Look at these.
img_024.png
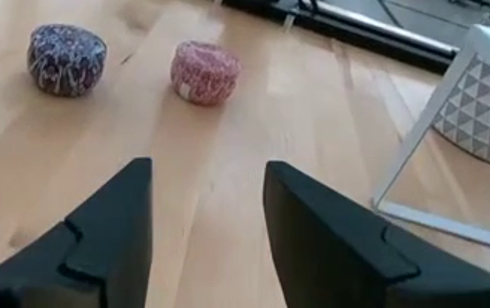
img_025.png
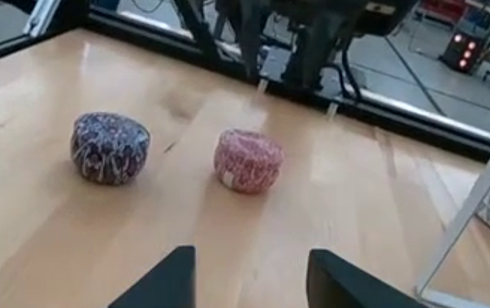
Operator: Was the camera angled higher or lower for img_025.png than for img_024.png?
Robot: higher
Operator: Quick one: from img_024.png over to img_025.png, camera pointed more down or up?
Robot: up
